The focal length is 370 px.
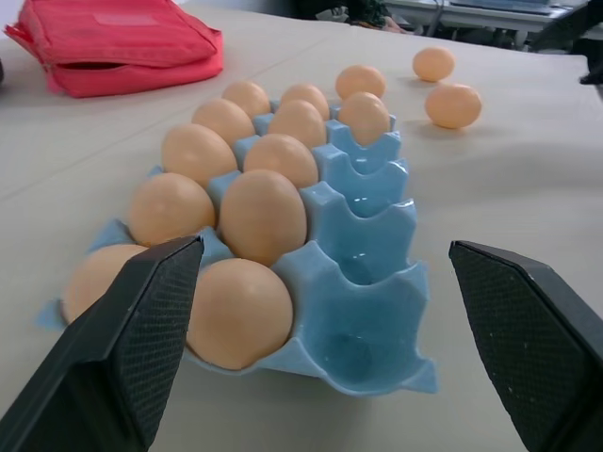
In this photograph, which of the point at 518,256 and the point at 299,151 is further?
the point at 299,151

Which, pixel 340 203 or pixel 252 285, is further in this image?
pixel 340 203

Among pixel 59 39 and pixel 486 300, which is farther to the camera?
pixel 59 39

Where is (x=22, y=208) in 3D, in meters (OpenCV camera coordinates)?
(-0.167, -0.012, 0.220)

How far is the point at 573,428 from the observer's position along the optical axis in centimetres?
5.9

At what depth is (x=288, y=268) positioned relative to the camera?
144 millimetres

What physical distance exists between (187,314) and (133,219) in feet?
0.26

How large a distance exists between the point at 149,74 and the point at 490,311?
0.39 m

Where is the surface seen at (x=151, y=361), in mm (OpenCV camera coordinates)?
(-28, 25, 69)

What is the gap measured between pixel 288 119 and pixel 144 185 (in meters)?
0.10

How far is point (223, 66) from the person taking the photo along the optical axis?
47.1 centimetres

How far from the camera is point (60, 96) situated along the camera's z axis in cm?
36.5

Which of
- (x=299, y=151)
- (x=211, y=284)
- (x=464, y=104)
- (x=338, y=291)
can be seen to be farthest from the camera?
(x=464, y=104)

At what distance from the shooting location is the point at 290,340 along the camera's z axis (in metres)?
0.12

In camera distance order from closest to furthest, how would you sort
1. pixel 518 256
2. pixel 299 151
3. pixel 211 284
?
pixel 518 256
pixel 211 284
pixel 299 151

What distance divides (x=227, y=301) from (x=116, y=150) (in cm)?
21.7

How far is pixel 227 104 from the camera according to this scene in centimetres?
23.6

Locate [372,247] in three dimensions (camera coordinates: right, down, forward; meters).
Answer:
(0.034, 0.009, 0.177)

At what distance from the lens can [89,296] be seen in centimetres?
12.0

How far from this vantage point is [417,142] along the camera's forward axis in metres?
0.31

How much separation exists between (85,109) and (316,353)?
0.33 metres

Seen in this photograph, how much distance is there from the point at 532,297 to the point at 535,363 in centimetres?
1.2

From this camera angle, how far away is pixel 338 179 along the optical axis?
0.21 meters
